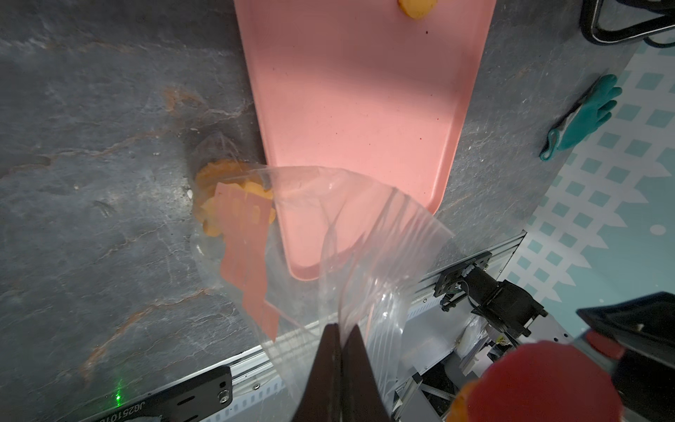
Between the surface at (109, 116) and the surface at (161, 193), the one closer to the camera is the surface at (109, 116).
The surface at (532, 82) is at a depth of 12.8 inches.
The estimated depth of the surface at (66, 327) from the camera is 6.4 inches.
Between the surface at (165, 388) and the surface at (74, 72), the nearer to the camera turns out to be the surface at (74, 72).
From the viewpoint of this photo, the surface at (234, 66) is 5.6 inches away.
